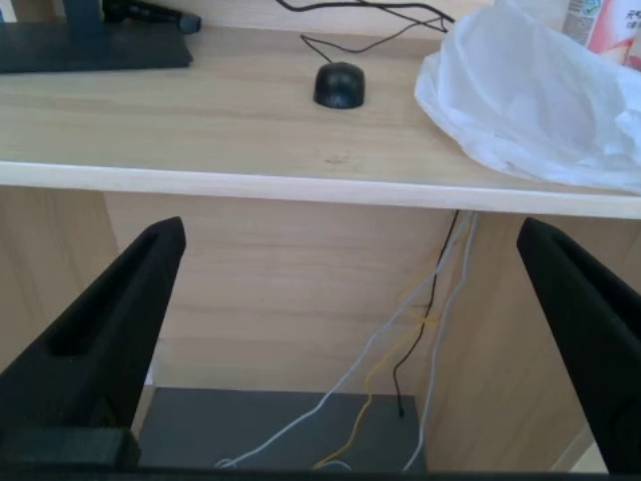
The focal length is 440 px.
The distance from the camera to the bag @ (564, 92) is 27.6 cm.
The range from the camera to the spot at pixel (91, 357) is 8.0 cm.
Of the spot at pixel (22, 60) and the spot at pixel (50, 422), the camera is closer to the spot at pixel (50, 422).
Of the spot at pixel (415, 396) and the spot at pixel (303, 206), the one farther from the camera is the spot at pixel (415, 396).
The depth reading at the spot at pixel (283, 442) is 108.2 cm.
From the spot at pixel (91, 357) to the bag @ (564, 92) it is 30.1 cm.
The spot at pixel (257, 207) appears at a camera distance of 84.6 cm.
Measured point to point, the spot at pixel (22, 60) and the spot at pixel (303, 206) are 48.5 cm apart.
